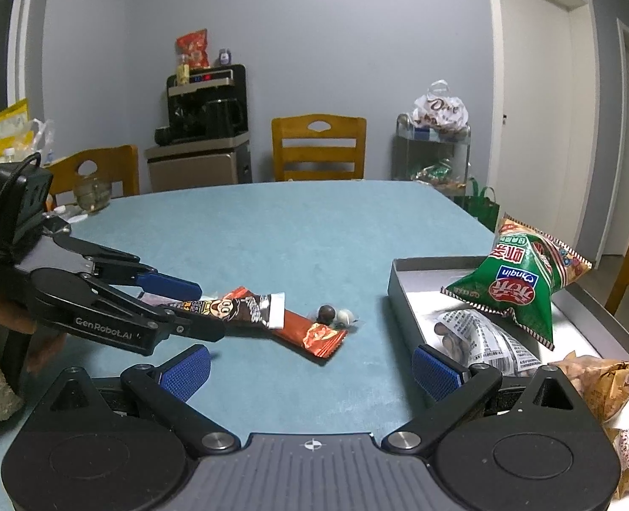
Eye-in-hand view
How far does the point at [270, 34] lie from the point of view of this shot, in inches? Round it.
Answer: Somewhere near 50 in.
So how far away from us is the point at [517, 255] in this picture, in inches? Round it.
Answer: About 9 in from the camera.
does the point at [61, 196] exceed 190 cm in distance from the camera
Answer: No.
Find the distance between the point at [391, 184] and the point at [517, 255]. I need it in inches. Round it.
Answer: Close to 20 in.
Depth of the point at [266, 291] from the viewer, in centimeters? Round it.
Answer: I'd say 32 cm.
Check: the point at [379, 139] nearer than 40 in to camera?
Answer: No.
